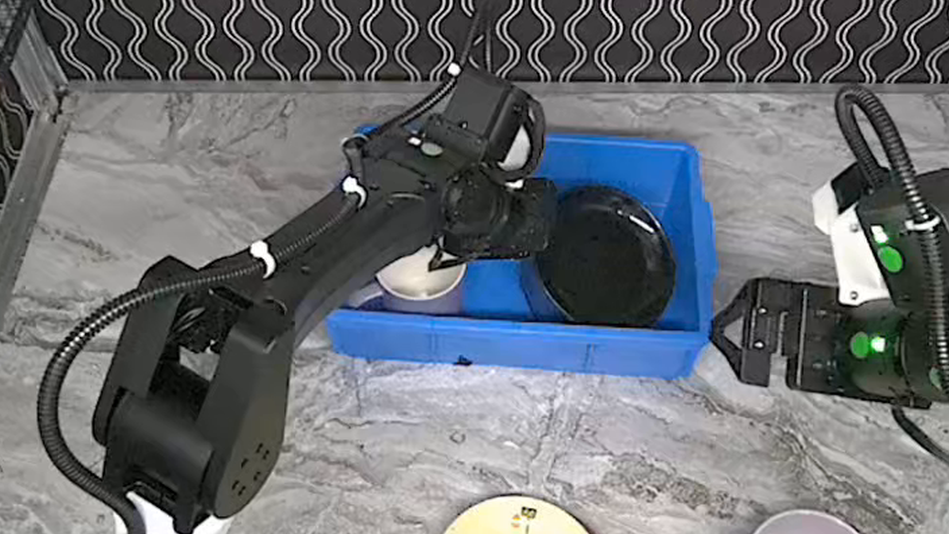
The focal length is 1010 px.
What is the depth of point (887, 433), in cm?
94.6
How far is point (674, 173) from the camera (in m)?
1.053
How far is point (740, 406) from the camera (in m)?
0.964
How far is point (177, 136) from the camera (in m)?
1.181
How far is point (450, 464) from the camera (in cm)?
92.8
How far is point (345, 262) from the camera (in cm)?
62.0
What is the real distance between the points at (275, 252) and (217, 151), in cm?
62.4
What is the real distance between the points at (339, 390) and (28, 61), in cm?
58.0
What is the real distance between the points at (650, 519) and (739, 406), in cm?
14.6
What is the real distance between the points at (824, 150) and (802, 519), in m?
0.500
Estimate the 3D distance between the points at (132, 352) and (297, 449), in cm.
40.3
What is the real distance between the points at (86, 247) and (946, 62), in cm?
103.5
